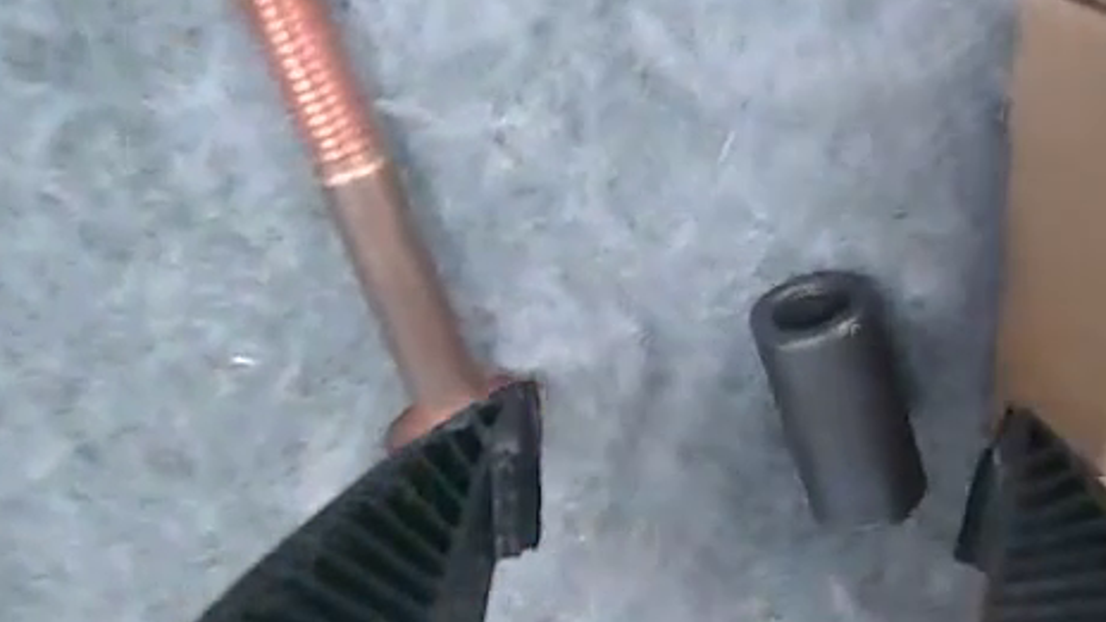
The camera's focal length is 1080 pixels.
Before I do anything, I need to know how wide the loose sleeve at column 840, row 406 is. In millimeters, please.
20 millimeters

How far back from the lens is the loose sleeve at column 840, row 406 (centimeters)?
15.3 centimeters

